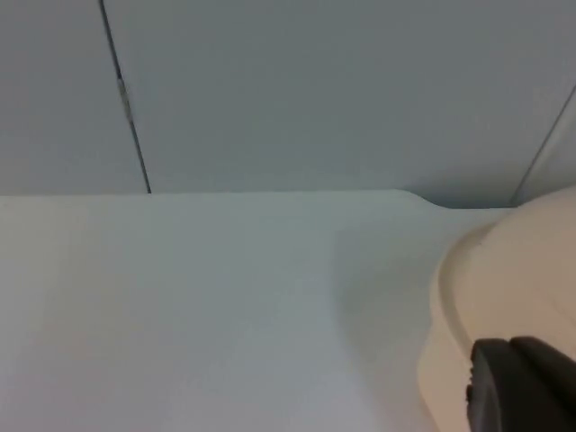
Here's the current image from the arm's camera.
(1) i need the depth for the spot at (123, 27)
Roughly is fine.
Solution: about 420 millimetres
(2) For my depth test, please say which of the spot at (112, 398) and the spot at (544, 93) is the farther object.
Solution: the spot at (544, 93)
(3) Estimate the real-world distance between the plain grey partition wall at pixel (315, 91) and the spot at (48, 388). Roughly is fine.
Solution: about 327 millimetres
(4) depth from camera for the plain grey partition wall at pixel (315, 91)
Roughly is fine.
Solution: about 482 millimetres
